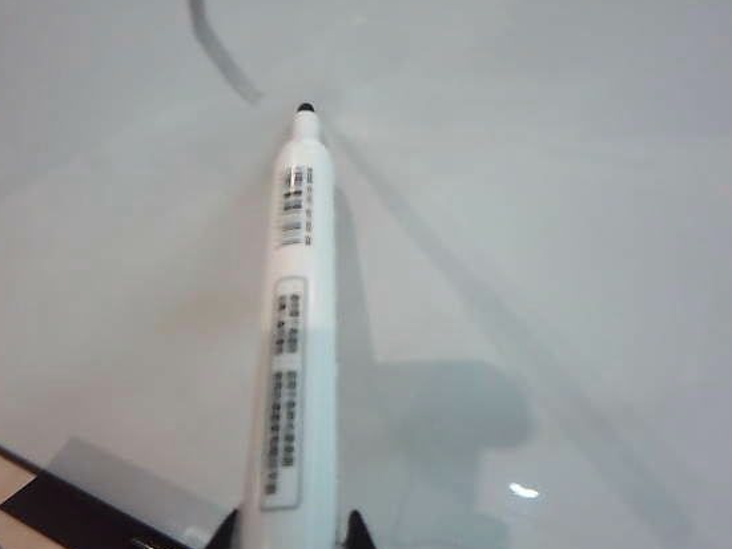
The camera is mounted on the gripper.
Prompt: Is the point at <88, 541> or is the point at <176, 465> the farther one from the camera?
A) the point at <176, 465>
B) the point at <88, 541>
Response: B

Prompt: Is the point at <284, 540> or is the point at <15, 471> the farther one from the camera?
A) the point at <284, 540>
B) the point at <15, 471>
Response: B

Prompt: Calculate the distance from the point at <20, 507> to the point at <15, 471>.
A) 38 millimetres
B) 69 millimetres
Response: A

